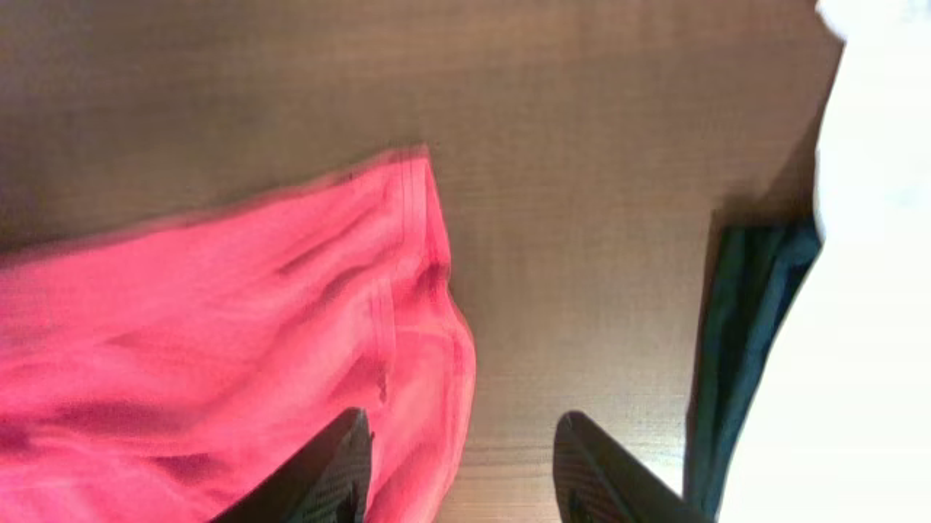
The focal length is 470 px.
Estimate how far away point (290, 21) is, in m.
0.321
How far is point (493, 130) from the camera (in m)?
0.312
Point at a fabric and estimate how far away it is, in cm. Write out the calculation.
Location: (767, 254)
Endpoints: (685, 464), (777, 227)
Apparent span = √((777 - 685)² + (464 - 227)²) = 254 px
Actual span ≈ 16.1 cm
Depth = focal length × actual span / apparent span = 470 × 16.1 / 254 = 29.8 cm
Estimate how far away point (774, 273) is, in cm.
27.6
